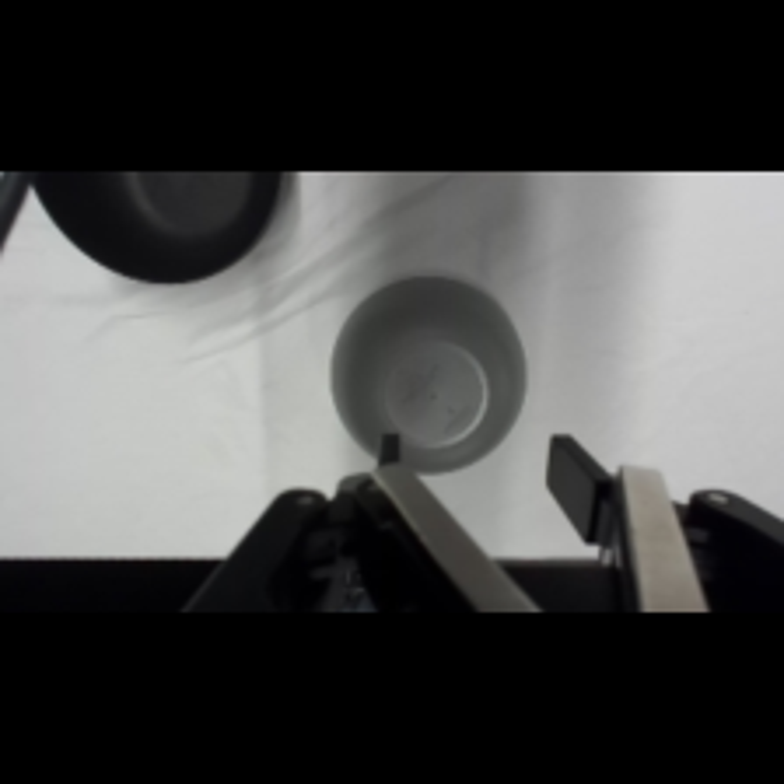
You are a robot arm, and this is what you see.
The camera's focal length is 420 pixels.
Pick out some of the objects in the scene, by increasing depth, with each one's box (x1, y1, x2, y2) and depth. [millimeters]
gray bowl: [332, 276, 525, 472], 336 mm
black pan: [35, 172, 280, 284], 343 mm

